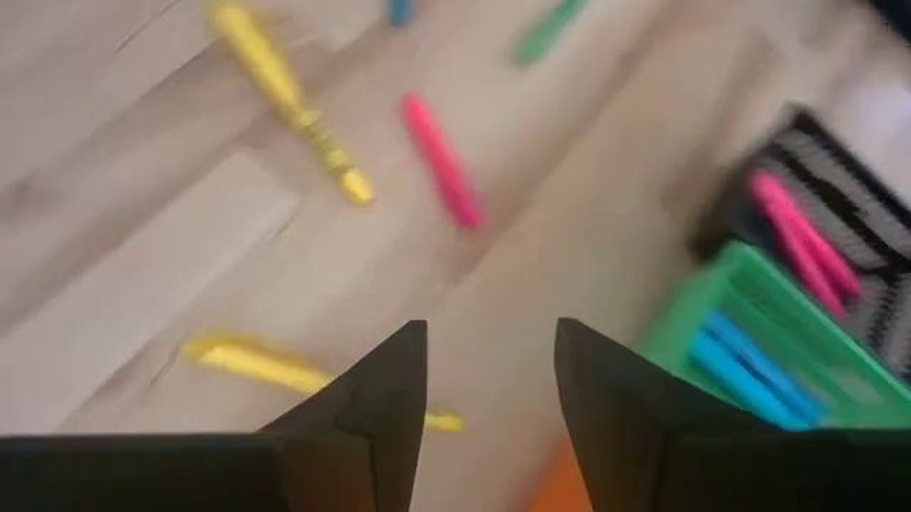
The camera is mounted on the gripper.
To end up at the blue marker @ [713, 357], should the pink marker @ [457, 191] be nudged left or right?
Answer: Right.
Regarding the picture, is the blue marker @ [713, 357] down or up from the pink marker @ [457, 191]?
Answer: Down.
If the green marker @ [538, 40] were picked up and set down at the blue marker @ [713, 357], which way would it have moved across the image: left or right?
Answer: Right.
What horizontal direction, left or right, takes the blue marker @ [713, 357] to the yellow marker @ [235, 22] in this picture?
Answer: Left.
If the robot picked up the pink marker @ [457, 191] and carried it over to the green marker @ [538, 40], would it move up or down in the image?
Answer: Up.
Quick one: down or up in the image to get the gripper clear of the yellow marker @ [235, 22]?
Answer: Down.
